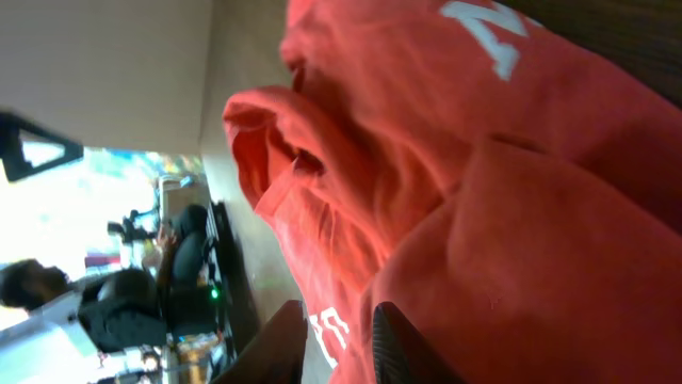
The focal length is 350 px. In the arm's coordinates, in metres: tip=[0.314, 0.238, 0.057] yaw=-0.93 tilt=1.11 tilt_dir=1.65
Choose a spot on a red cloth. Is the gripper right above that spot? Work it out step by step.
Red cloth: at (460, 170)
Spot straight below the gripper: (446, 299)
Gap right in the image ≈ -0.002 m
Gap up in the image ≈ 0.045 m
Image right, in the arm's axes = (cos(yaw), sin(yaw)) = (cos(-0.93), sin(-0.93)) = (0.598, -0.802)
Image up, in the arm's axes = (-sin(yaw), cos(yaw)) = (0.802, 0.598)
Move = gap right × image right + gap up × image up = -0.002 × (0.598, -0.802) + 0.045 × (0.802, 0.598) = (0.035, 0.029) m
Target = tip + move = (0.314, 0.238) + (0.035, 0.029) = (0.349, 0.267) m
Length of the move = √(0.035² + 0.029²) = 0.045 m
Lined up (within 0.02 m)? 0.045 ≥ 0.02, so no
